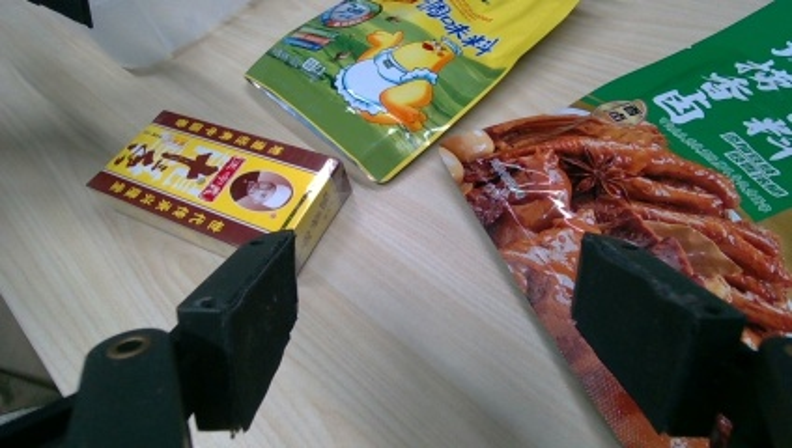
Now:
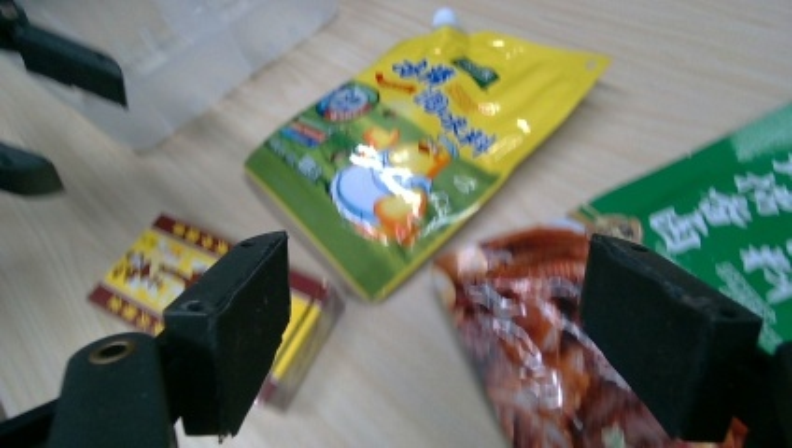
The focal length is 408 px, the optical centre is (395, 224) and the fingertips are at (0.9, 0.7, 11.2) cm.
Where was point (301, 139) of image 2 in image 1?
[304, 44]
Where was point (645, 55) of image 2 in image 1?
out of view
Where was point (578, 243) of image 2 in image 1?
[583, 123]
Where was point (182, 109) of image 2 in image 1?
[179, 32]
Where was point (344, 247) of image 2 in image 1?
[350, 134]
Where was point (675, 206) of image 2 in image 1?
[677, 89]
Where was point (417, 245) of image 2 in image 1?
[424, 129]
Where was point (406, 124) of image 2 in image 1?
[410, 26]
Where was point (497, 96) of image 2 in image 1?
[497, 6]
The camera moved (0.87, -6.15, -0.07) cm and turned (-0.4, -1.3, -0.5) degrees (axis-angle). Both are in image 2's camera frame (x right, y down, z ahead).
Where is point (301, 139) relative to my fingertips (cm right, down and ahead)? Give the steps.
Match in image 1: (304, 44)
Lens distortion: small
Without the rotation = (304, 44) rotated by (0.4, 1.3, 0.5) degrees = (315, 41)
Shift in y = 41 - 139 = -98 px
Pixels from centre = 41 - 224 = -183 px
Depth = (focal length · move down - pixels from centre · move ahead) / shift = (408 · (-6.15) - (-183) · (-0.07)) / (-98) = (-2509.2 - 12.81) / (-98) = -2522.01 / (-98) = 25.7 cm
Right of the camera = (x - centre x) · depth / focal length = (301 - 395) · 25.7 / 408 = -5.9 cm
Down from the camera = (y - centre y) · depth / focal length = (139 - 224) · 25.7 / 408 = -5.4 cm
From the fingertips = (right, down, depth) - fingertips = (-5.9, -5.4, 25.7) - (0.9, 0.7, 11.2) = (-6.8, -6.1, 14.5) cm
If I closed now, would that point be between the fingertips? no
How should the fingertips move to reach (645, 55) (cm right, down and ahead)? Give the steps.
Match in image 1: out of view, so can't triangulate
Depth by eye ≈ 28.2 cm
Right of the camera ≈ 17.5 cm
Down from the camera ≈ -11.8 cm
From the fingertips = (right, down, depth) - fingertips = (17.5, -11.8, 28.2) - (0.9, 0.7, 11.2) = (16.6, -12.5, 17.0) cm
If I closed now, would that point be between the fingertips? no
